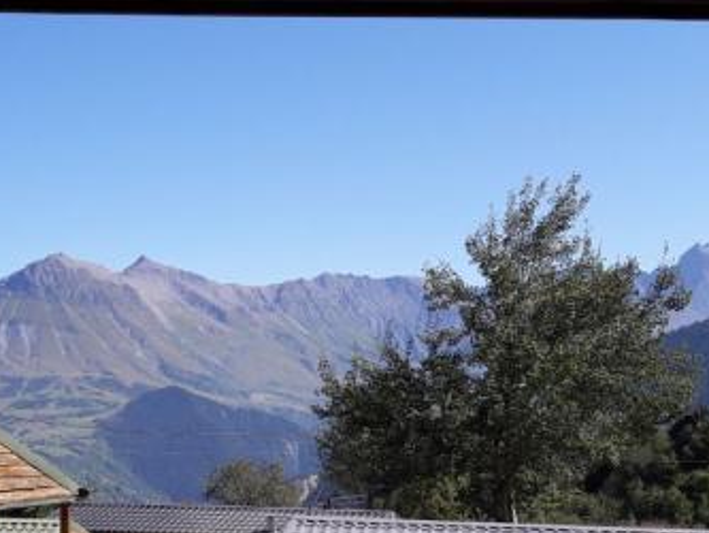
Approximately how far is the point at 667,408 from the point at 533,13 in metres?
32.3

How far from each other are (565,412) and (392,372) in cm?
421

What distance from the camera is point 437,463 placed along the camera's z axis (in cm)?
3164

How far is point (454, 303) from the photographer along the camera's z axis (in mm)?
32333

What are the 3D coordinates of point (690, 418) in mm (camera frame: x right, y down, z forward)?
(12075, 5538, 48310)

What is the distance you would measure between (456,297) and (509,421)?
3.24m

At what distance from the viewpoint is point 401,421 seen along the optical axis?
31.7 metres

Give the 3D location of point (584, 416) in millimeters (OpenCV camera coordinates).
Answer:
(5602, 3701, 32525)

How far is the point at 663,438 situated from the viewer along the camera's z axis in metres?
46.2

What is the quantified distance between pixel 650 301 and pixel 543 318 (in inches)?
145

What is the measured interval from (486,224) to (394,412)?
5319 millimetres

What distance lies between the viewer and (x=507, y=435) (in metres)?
31.7

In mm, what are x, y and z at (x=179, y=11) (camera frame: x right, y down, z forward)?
(-364, -529, 2712)

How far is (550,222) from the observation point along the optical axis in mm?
33220

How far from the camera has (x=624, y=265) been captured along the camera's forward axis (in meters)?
34.1

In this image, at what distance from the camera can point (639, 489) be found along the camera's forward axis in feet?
152

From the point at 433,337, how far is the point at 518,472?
384 cm

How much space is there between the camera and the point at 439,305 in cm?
3224
